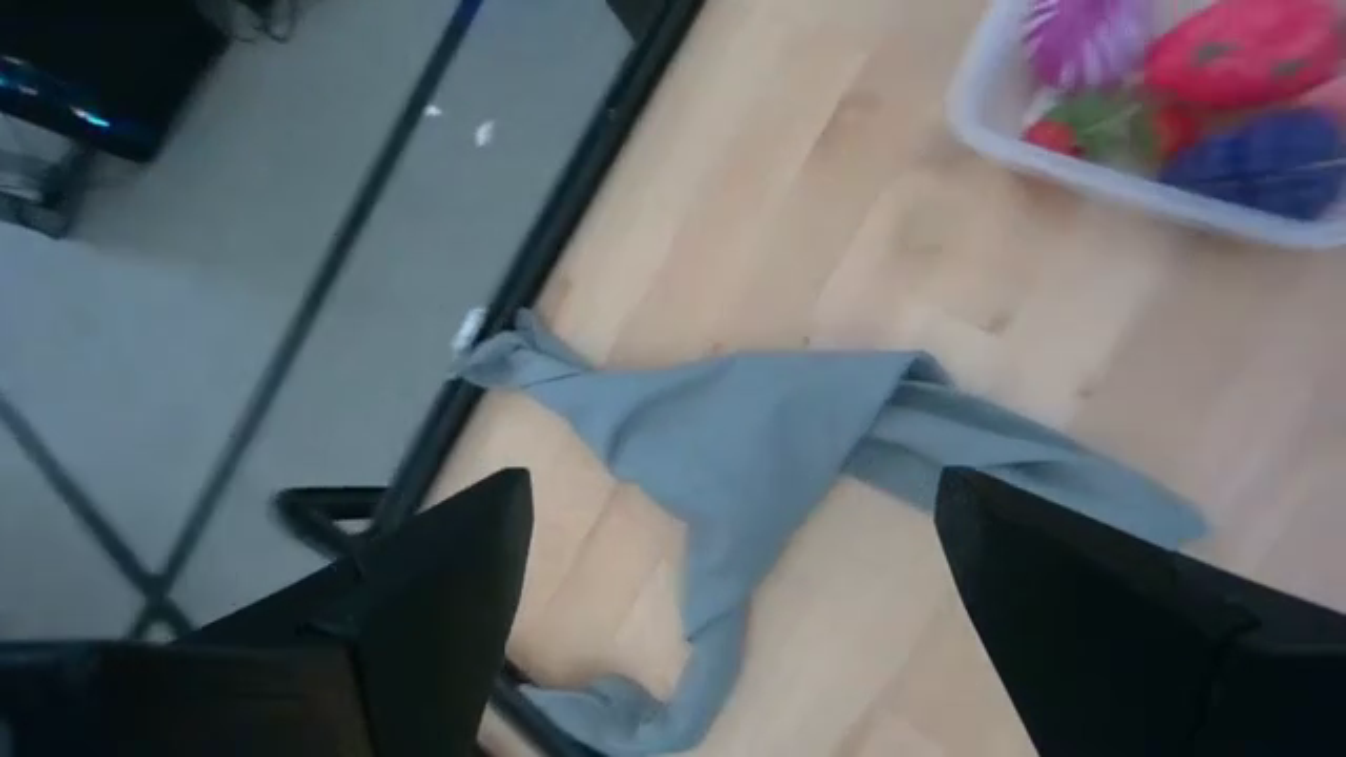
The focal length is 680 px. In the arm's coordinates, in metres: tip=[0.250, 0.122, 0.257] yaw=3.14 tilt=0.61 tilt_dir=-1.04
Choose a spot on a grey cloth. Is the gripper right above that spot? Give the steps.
Grey cloth: pixel (737, 432)
Spot straight below the gripper: (872, 502)
Error right in the image ~ -0.060 m
Error up in the image ~ 0.035 m
Image right, in the arm's axes = (cos(yaw), sin(yaw)) = (cos(3.14), sin(3.14)) = (-1.000, 0.002)
Image up, in the arm's axes = (-sin(yaw), cos(yaw)) = (-0.002, -1.000)
Move = error right * image right + error up * image up = -0.060 * (-1.000, 0.002) + 0.035 * (-0.002, -1.000) = (0.060, -0.035) m
Goal = tip + move = (0.250, 0.122) + (0.060, -0.035) = (0.310, 0.087) m
Distance to move = sqrt(0.060**2 + (-0.035)**2) = 0.069 m
Lined up (within 0.02 m)? 0.069 >= 0.02, so no
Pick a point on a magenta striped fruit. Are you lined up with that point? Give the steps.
Magenta striped fruit: pixel (1086, 34)
Spot straight below the gripper: (872, 502)
Error right in the image ~ 0.110 m
Error up in the image ~ 0.211 m
Image right, in the arm's axes = (cos(yaw), sin(yaw)) = (cos(3.14), sin(3.14)) = (-1.000, 0.002)
Image up, in the arm's axes = (-sin(yaw), cos(yaw)) = (-0.002, -1.000)
Move = error right * image right + error up * image up = 0.110 * (-1.000, 0.002) + 0.211 * (-0.002, -1.000) = (-0.110, -0.211) m
Goal = tip + move = (0.250, 0.122) + (-0.110, -0.211) = (0.140, -0.089) m
Distance to move = sqrt((-0.110)**2 + (-0.211)**2) = 0.238 m
Lined up (within 0.02 m)? 0.238 >= 0.02, so no
